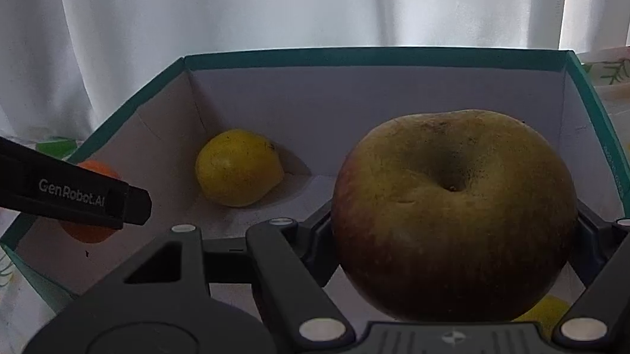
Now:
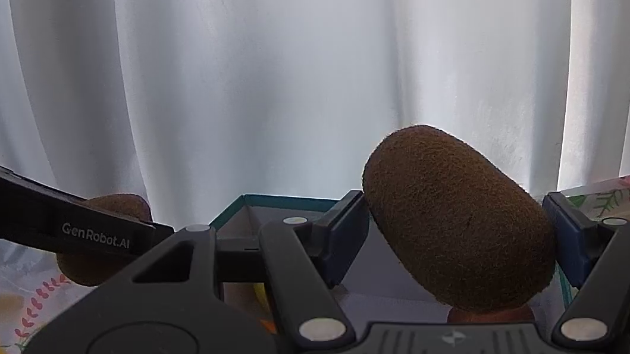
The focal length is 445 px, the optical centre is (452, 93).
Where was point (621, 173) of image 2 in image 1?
[629, 40]
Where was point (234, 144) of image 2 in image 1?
[179, 6]
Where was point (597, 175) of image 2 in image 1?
[603, 40]
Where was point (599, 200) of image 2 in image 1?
[607, 68]
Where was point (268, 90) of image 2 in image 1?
out of view
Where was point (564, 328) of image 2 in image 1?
on the gripper
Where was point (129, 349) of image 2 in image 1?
on the gripper
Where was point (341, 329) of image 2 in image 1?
on the gripper
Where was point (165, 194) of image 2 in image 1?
[103, 79]
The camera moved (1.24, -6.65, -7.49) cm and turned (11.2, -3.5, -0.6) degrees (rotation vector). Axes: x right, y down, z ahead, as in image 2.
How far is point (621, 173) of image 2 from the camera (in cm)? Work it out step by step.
Same point in image 1: (629, 40)
Lens distortion: too large to triangulate
Estimated depth ≈ 55.4 cm
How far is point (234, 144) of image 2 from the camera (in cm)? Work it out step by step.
Same point in image 1: (179, 6)
Lens distortion: too large to triangulate
Estimated depth ≈ 43.5 cm
